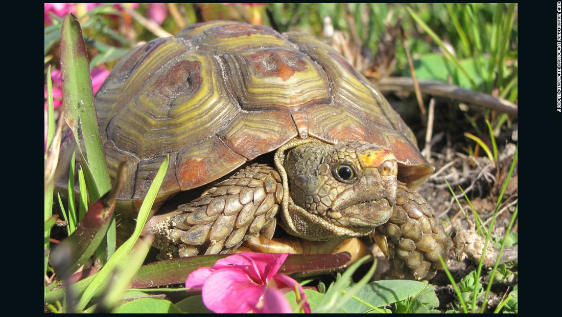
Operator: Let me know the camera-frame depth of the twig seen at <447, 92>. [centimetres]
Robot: 19.8 centimetres.
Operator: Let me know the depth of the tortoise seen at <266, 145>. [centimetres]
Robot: 13.8 centimetres.
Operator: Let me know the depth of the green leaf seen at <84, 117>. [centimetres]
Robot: 12.7 centimetres.
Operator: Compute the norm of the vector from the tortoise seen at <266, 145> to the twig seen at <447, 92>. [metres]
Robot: 0.079 metres.
